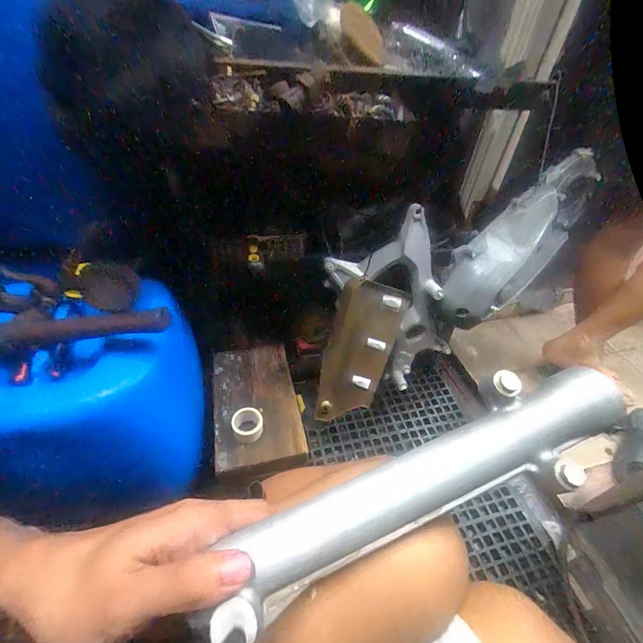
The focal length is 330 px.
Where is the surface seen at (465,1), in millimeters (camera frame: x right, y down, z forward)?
(260, -578, 593)

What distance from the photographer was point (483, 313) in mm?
680

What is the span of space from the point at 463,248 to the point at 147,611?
0.686 metres

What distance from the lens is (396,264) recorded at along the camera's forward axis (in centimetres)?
67.5

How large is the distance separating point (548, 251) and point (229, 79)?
684 mm

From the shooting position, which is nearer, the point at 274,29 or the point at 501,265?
the point at 274,29

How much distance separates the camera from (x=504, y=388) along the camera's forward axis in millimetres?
216

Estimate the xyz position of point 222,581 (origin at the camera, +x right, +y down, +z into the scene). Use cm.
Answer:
(-4.9, 12.9, 16.3)

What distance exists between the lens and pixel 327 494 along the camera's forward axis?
19.8 cm

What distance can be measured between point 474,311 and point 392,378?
255 millimetres

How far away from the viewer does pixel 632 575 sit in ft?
2.009

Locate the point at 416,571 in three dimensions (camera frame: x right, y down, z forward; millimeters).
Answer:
(58, 153, 201)

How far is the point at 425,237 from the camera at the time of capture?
652mm

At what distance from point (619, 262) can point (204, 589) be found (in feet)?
3.402

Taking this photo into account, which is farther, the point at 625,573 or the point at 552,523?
the point at 552,523

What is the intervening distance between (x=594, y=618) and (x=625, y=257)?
0.766 m

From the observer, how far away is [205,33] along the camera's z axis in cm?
42.9

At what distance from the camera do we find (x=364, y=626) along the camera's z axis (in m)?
0.196

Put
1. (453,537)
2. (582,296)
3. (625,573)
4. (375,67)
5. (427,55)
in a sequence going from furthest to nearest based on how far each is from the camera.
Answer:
(582,296) → (625,573) → (427,55) → (375,67) → (453,537)

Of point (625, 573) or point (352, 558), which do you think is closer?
point (352, 558)

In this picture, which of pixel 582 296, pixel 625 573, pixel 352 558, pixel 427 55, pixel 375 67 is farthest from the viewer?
pixel 582 296

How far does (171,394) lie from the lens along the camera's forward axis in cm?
57.1

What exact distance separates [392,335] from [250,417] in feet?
1.071
